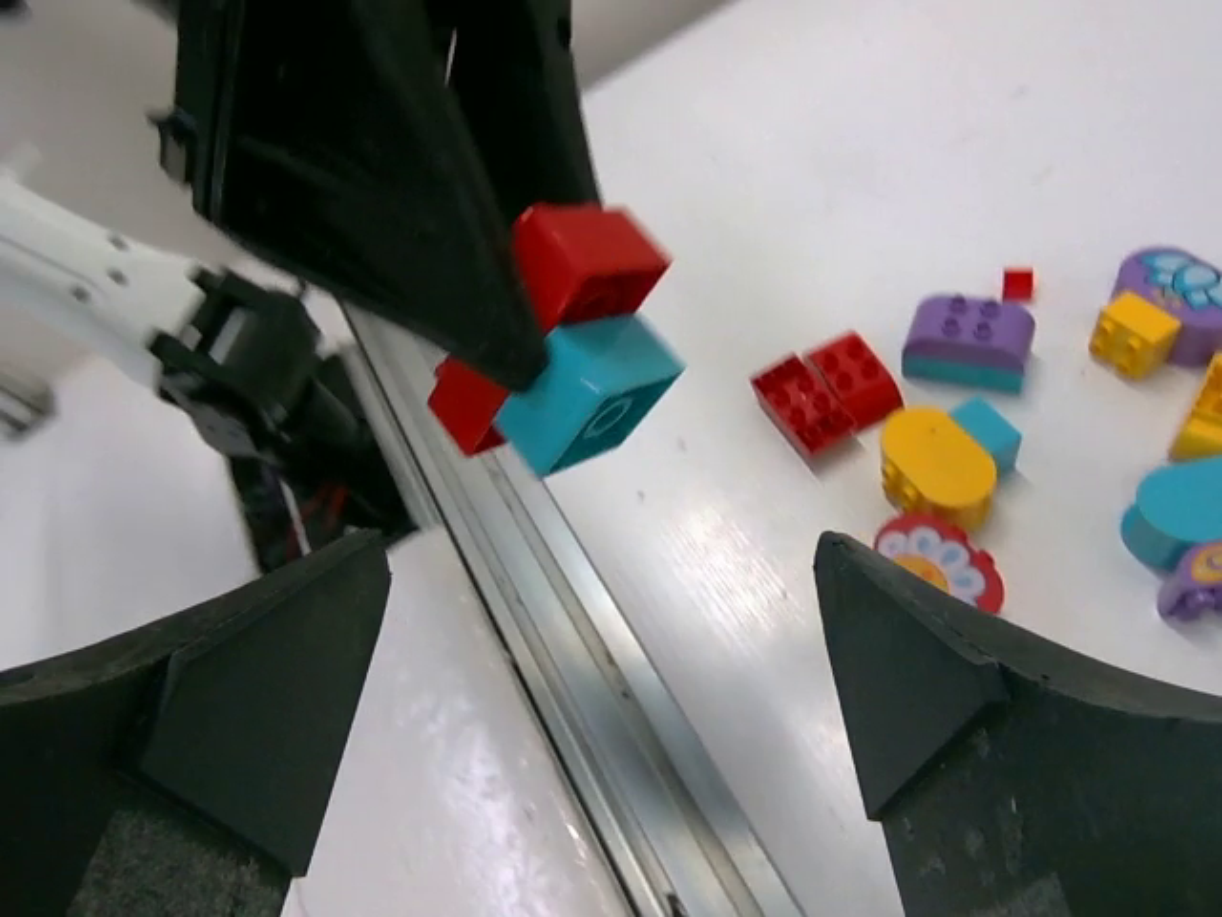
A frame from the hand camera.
If I exchange the positions of the small teal block located at [608, 373] and the purple brick located at [957, 329], which way does the purple brick located at [957, 329] travel in this photo, right or left?
left
Does the purple brick located at [957, 329] lie within pixel columns 0 to width / 2?
no
Pulled directly away from the camera, would the purple brick located at [957, 329] lead the way ahead of the small teal block located at [608, 373]?
yes
